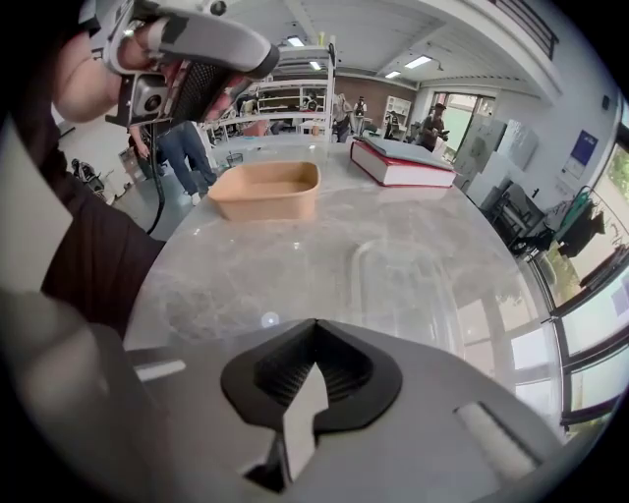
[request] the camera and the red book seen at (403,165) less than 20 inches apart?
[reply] yes
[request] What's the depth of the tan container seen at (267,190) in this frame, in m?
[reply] 0.26 meters
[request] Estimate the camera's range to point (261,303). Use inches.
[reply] 5 inches
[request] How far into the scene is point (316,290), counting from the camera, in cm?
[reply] 15 centimeters
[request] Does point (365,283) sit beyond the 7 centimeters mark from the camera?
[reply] yes
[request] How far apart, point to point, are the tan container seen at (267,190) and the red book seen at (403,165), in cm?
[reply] 28 centimeters
